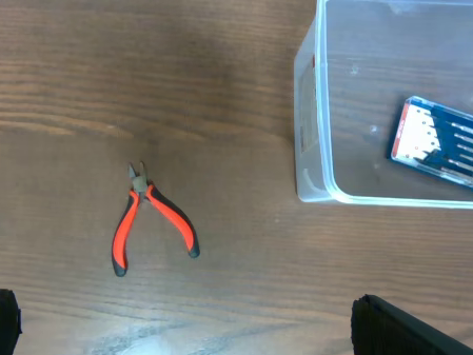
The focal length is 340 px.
(1) Should the container located at <389, 52> be moved right or left so that it lands in the horizontal middle of the photo?
Solution: Left
(2) If we drive the gripper forward 0.2 metres, do the fingertips go past the point where they'd be even with the container located at <389, 52>?
Solution: Nope
(3) To reach the container located at <389, 52>, does the gripper need to move down or up in the image?
Solution: Up
